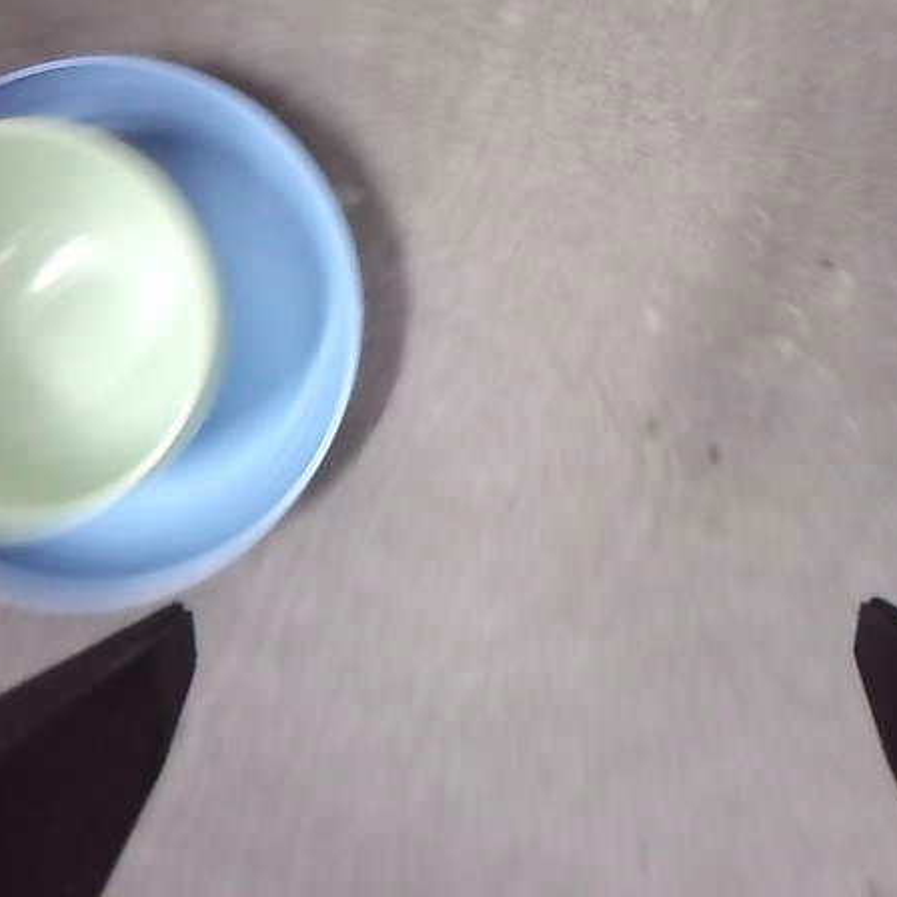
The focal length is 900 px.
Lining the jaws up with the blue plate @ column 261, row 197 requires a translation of 10.1 cm left and 2.4 cm up.
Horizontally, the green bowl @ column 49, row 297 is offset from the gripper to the left.
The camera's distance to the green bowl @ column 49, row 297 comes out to 34.4 cm.
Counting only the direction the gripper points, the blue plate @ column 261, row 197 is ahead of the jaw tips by 24.8 cm.
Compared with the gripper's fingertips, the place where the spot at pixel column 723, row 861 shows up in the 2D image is lower.
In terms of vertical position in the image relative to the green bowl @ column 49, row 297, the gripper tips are further down.
